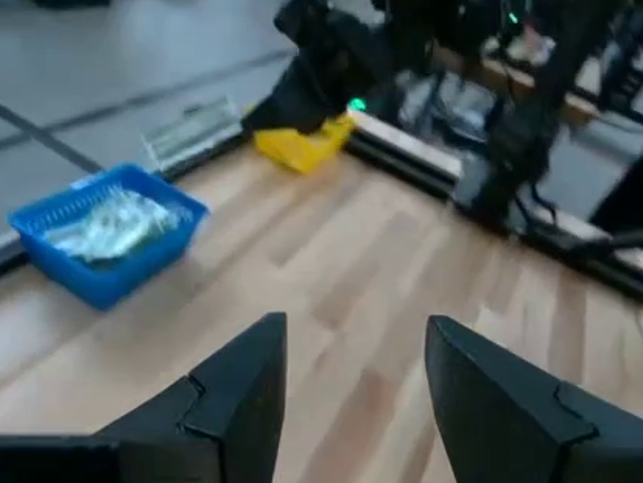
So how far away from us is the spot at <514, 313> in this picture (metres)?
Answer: Its depth is about 0.637 metres.
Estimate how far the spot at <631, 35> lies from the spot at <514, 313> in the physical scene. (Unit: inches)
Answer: Looks like 62.5 inches.
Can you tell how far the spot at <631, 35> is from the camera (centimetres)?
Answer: The spot at <631, 35> sits about 174.6 centimetres away.
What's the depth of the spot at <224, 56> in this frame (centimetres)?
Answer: Close to 342.3 centimetres.
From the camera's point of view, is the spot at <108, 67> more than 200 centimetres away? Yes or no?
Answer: yes
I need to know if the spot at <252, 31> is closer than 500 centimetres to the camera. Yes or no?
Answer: yes
